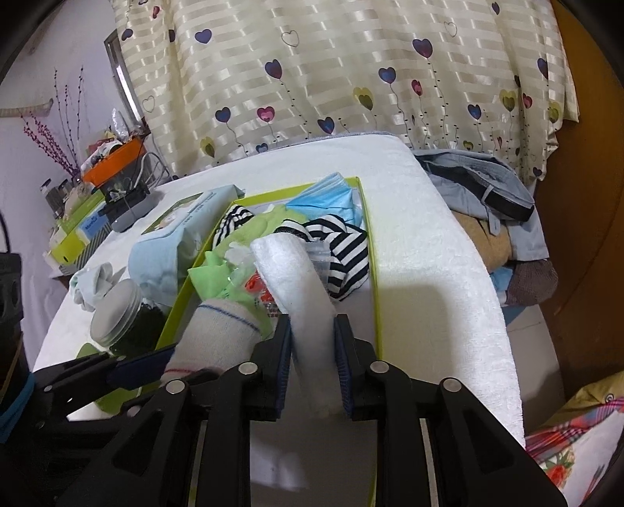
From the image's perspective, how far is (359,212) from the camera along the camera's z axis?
0.205 meters

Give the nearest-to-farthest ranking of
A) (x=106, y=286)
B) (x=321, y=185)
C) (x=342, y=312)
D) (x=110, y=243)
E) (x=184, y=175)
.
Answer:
(x=342, y=312) < (x=321, y=185) < (x=106, y=286) < (x=110, y=243) < (x=184, y=175)

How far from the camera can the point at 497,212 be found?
1.278 feet

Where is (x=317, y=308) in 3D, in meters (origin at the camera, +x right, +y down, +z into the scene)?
(0.003, 0.022, 0.113)

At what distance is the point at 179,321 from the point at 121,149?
0.848 meters

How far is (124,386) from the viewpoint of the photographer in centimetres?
9.8

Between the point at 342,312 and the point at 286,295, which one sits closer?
the point at 286,295

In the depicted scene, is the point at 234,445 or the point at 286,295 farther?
the point at 286,295

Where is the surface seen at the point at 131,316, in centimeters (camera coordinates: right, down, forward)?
(-14.1, 4.4, 14.8)

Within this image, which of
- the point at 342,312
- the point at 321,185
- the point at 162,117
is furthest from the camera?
the point at 162,117

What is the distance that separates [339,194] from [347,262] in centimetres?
7.0

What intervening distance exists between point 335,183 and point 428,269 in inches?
4.15

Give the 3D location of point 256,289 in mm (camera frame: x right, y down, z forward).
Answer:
(-37, 19, 161)

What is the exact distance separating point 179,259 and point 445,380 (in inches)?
8.13

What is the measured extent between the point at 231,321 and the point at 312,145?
422mm

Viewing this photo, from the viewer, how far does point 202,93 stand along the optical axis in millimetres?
505

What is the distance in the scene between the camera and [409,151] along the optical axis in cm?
35.0

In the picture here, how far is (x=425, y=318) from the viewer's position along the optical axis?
147mm

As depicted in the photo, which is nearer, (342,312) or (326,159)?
(342,312)

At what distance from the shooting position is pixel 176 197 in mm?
475

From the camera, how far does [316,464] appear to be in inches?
3.85

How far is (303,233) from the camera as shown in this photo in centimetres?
17.7

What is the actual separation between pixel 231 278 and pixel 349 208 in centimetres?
11.2
